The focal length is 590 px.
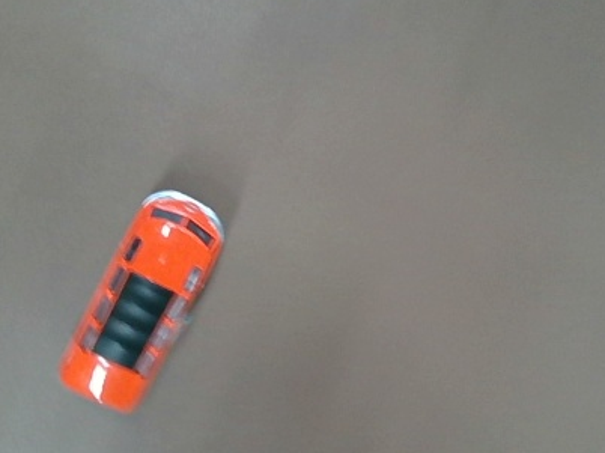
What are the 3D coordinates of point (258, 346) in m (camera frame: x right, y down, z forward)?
(-0.029, 0.078, 0.374)

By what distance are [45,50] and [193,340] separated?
191mm

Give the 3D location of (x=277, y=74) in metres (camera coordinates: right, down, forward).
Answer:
(-0.015, -0.090, 0.352)

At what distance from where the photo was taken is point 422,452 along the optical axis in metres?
0.41

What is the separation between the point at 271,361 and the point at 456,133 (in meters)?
0.19

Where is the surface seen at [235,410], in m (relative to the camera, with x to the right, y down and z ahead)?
(-0.044, 0.121, 0.377)

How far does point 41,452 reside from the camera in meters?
0.36

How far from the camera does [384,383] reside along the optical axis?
392 mm

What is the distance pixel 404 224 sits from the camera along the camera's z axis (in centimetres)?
37.9

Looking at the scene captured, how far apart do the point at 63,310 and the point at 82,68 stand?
144mm

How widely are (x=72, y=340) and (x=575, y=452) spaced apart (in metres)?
0.37

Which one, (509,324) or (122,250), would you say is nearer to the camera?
(122,250)

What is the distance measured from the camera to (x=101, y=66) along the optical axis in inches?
13.18

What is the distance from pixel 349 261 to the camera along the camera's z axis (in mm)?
376

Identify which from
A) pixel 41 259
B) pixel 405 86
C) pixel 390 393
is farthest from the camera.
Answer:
pixel 390 393

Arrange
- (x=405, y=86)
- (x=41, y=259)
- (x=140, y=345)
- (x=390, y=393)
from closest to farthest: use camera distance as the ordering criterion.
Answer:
(x=140, y=345)
(x=41, y=259)
(x=405, y=86)
(x=390, y=393)

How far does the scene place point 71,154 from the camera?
1.111 ft

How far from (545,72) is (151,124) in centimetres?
24.8

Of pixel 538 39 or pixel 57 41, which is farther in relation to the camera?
pixel 538 39

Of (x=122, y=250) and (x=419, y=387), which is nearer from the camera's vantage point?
(x=122, y=250)

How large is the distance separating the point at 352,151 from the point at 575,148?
150mm

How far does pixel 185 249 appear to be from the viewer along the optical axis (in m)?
0.31

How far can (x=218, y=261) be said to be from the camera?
1.187 feet
